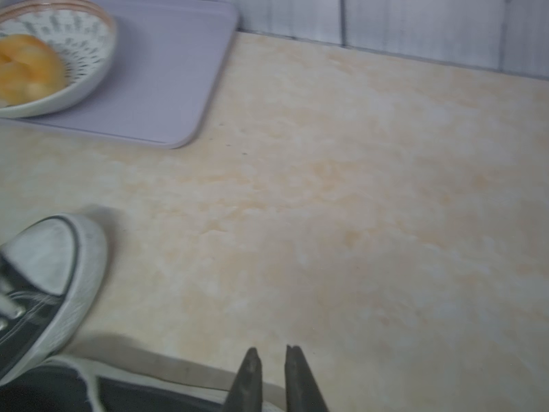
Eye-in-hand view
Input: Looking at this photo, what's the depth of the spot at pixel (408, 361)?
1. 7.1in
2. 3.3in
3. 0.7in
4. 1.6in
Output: 1
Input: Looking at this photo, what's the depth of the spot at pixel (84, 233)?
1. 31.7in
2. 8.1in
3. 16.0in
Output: 2
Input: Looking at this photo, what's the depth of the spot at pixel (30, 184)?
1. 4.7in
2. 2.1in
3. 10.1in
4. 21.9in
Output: 3
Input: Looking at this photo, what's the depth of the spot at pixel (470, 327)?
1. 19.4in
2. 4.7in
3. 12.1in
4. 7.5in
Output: 4
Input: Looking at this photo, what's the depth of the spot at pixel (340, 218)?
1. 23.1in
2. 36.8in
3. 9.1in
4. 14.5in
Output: 3
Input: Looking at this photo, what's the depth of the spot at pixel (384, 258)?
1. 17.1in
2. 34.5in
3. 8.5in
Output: 3
